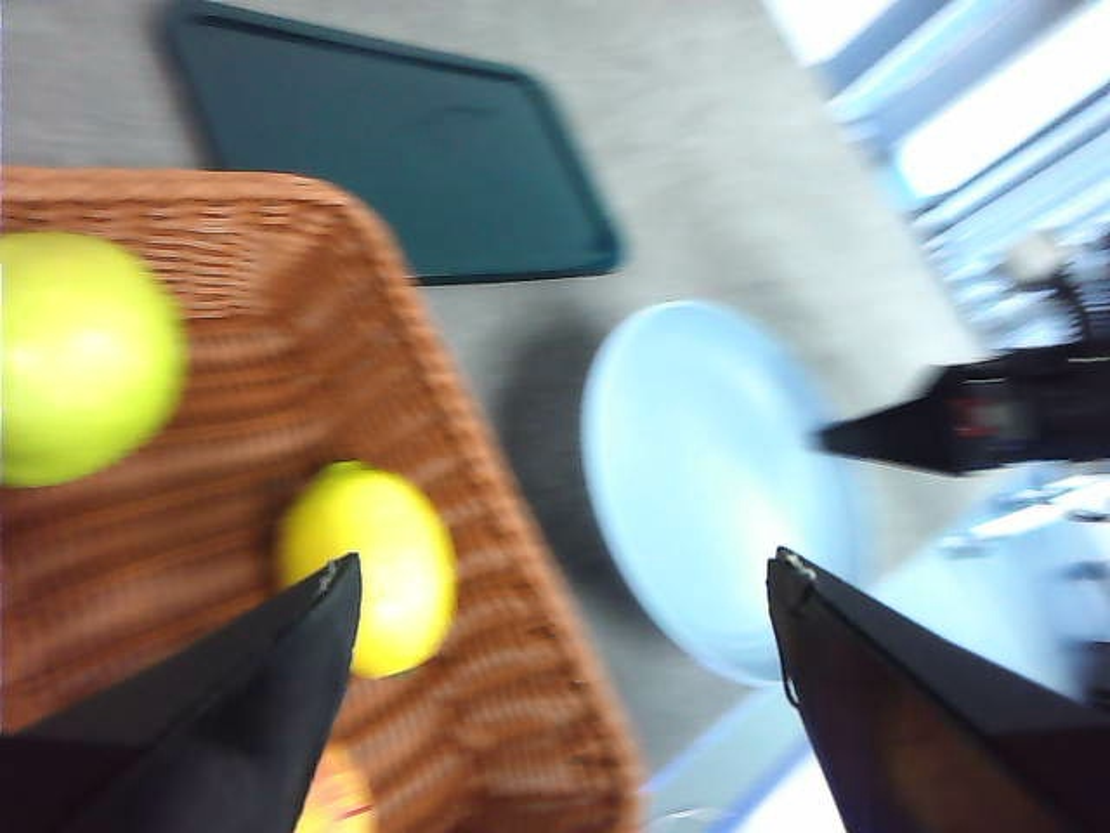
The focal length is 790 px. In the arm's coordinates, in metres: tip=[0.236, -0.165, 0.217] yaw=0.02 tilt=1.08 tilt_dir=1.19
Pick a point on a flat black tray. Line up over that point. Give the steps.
Flat black tray: pixel (391, 157)
Going straight down, the gripper lands at: (222, 769)
Gap right in the picture ≈ 0.018 m
Gap up in the picture ≈ 0.328 m
Picture right, in the arm's axes = (cos(yaw), sin(yaw)) = (cos(0.02), sin(0.02)) = (1.000, 0.020)
Picture up, in the arm's axes = (-sin(yaw), cos(yaw)) = (-0.020, 1.000)
Move = gap right × picture right + gap up × picture up = 0.018 × (1.000, 0.020) + 0.328 × (-0.020, 1.000) = (0.011, 0.328) m
Target = tip + move = (0.236, -0.165) + (0.011, 0.328) = (0.247, 0.163) m
Distance to move = √(0.011² + 0.328²) = 0.328 m
Lined up to begin with (within 0.02 m)? 0.328 ≥ 0.02, so no
